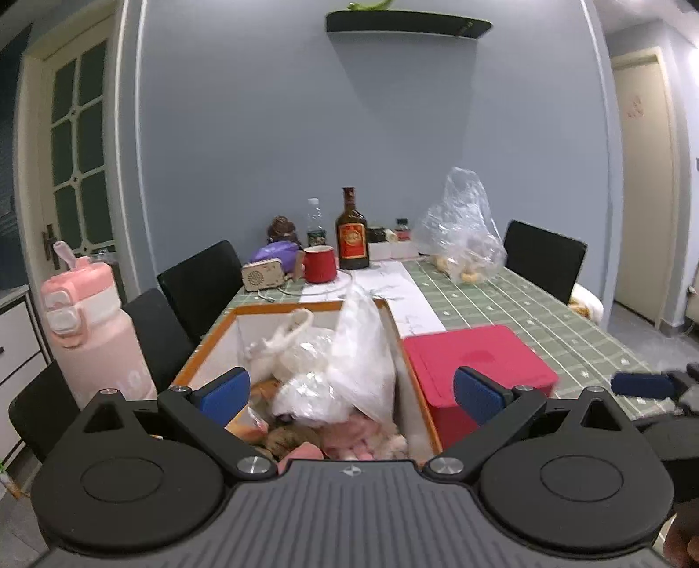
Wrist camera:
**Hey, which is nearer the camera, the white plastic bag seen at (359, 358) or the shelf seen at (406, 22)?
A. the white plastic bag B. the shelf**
A

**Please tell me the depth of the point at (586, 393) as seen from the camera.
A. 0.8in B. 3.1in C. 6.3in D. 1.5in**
B

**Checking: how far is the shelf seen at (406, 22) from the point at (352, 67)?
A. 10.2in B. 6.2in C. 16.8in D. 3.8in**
A

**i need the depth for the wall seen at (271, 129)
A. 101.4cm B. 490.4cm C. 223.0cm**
A

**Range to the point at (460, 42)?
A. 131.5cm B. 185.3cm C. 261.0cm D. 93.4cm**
D

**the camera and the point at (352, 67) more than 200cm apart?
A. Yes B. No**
B

